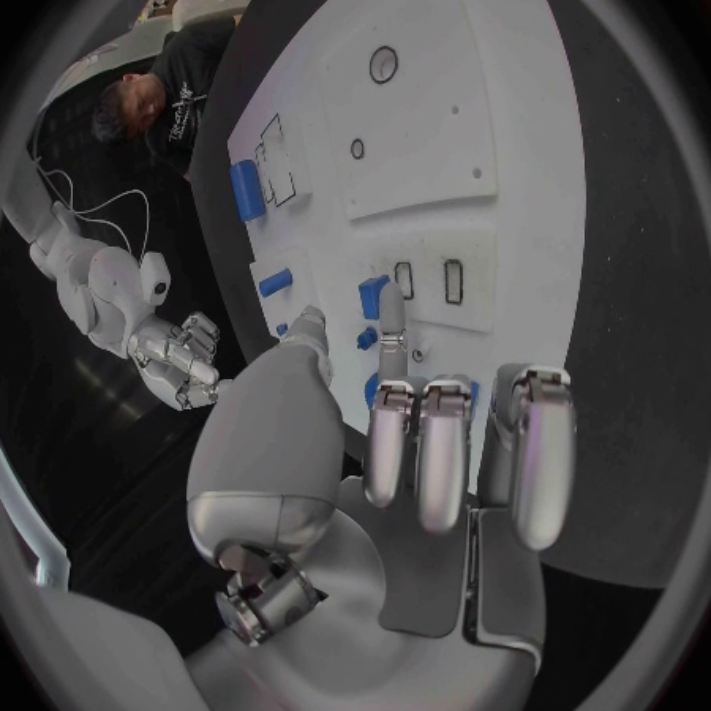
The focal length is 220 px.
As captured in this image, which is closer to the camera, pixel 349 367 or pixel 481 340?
pixel 481 340

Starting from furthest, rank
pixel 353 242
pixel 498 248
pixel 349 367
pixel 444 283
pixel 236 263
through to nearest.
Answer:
1. pixel 236 263
2. pixel 349 367
3. pixel 353 242
4. pixel 444 283
5. pixel 498 248

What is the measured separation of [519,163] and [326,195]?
151 mm

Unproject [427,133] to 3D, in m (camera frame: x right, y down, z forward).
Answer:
(0.042, -0.105, 0.096)

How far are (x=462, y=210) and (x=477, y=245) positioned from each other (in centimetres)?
2.1

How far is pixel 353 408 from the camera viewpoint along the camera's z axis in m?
0.290

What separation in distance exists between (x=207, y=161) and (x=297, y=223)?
357 millimetres

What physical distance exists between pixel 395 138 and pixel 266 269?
213 millimetres

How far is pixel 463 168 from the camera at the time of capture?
94mm

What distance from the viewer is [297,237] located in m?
0.218

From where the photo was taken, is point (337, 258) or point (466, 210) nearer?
point (466, 210)

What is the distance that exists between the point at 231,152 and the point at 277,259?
180mm

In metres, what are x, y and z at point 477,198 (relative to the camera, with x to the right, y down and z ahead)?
(0.072, -0.075, 0.102)

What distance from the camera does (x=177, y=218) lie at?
0.644 meters

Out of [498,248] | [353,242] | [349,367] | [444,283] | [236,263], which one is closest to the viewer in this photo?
[498,248]

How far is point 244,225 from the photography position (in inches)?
11.94

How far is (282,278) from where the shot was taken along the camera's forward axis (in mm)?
224

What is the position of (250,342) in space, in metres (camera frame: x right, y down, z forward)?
(-0.262, -0.028, 0.499)

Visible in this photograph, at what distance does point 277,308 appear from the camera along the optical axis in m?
0.285

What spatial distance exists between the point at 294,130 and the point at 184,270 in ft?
2.889

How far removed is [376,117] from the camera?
0.109 meters

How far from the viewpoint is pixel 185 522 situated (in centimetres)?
54.9

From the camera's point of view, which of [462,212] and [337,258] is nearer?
[462,212]
